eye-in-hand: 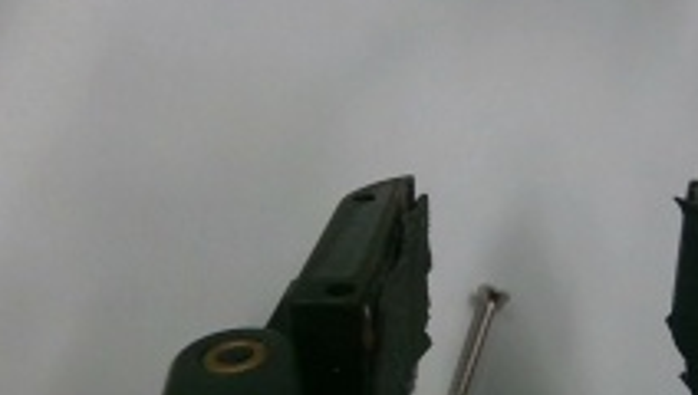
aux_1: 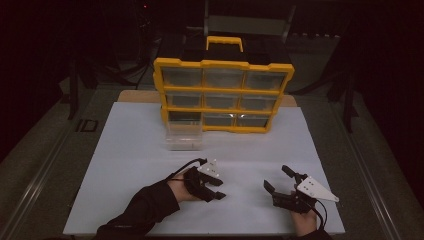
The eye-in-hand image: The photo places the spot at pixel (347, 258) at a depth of 3 inches.
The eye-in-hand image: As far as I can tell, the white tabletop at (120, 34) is 7 inches from the camera.
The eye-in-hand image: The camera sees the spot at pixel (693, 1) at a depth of 7 inches.
